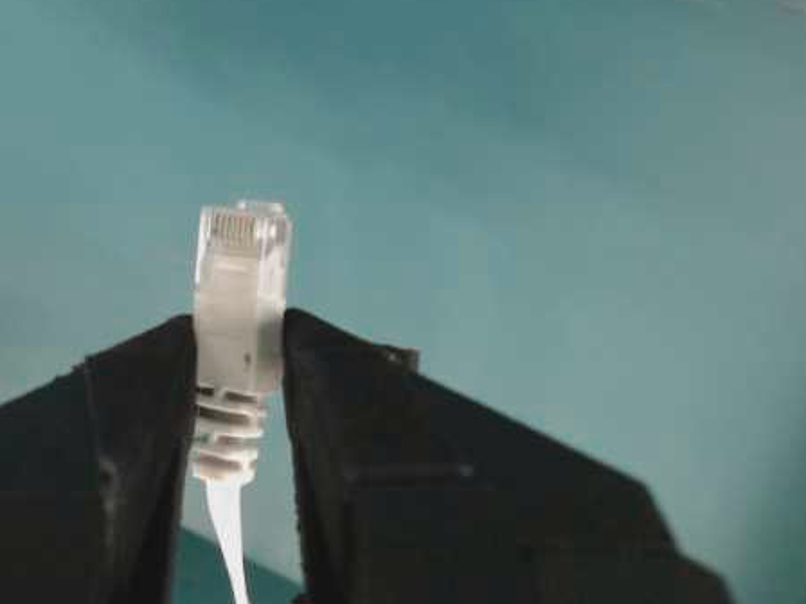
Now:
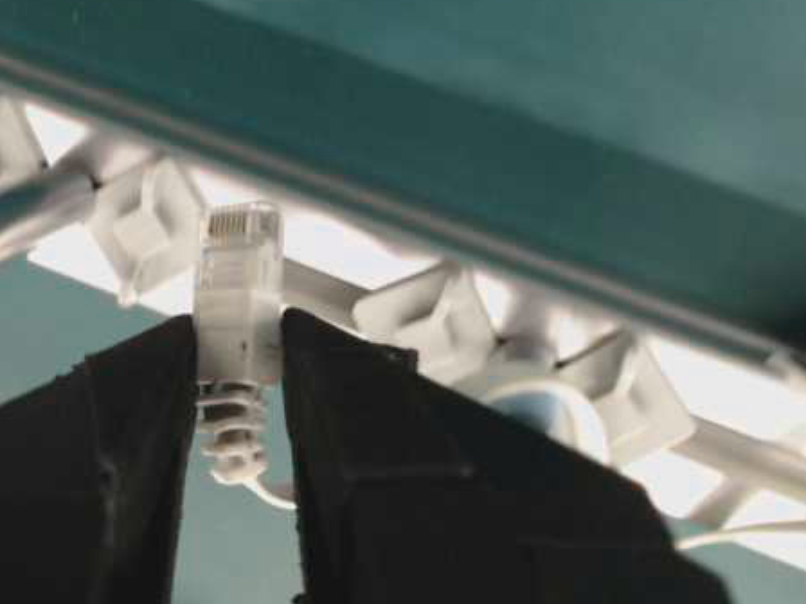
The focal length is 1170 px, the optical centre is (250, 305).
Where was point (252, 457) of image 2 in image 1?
moved
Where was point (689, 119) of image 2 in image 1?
hidden
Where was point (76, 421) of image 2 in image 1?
on the gripper
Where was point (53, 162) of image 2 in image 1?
out of view
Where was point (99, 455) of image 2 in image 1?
on the gripper
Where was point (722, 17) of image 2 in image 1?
hidden
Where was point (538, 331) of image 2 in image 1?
out of view
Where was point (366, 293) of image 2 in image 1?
out of view
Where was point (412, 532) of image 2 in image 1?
on the gripper
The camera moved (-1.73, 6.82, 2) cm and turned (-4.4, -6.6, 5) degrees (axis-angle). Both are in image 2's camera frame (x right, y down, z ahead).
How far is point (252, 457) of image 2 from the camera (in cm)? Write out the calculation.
Same point in image 1: it moved, so can't triangulate
Depth by eye ≈ 16.4 cm
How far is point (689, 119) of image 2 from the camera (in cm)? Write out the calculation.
Same point in image 1: hidden, so can't triangulate
Depth by eye ≈ 20.5 cm
